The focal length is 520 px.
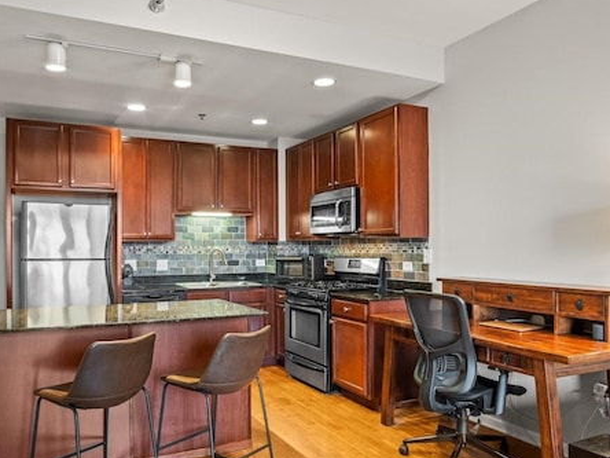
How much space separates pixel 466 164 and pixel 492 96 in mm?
491

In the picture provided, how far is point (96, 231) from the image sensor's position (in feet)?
14.9

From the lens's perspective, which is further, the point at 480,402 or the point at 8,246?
the point at 8,246

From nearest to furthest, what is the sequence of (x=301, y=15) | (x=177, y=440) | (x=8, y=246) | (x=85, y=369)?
(x=85, y=369)
(x=177, y=440)
(x=301, y=15)
(x=8, y=246)

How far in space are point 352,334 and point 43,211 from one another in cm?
283

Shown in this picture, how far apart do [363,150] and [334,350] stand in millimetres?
1691

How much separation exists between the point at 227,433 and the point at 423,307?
140cm

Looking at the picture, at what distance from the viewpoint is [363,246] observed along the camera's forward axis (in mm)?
5055

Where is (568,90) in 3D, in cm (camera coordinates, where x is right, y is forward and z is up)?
(154, 324, 81)

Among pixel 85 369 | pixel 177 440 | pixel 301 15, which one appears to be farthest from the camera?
pixel 301 15

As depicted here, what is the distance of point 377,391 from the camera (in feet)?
12.9

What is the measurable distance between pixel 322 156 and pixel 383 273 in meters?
1.27

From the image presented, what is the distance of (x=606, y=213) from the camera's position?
2998mm

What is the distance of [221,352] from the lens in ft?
7.95

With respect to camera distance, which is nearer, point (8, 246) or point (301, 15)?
point (301, 15)

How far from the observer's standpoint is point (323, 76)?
3750 millimetres

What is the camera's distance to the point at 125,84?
3.77 meters

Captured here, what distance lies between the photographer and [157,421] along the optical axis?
2858mm

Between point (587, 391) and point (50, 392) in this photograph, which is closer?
point (50, 392)

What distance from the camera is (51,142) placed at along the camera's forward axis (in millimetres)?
4384

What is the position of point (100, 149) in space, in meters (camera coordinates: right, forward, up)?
(-1.86, 4.59, 0.73)

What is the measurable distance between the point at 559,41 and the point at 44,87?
3484 mm

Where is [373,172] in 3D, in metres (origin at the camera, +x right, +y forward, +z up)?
(0.55, 4.33, 0.46)
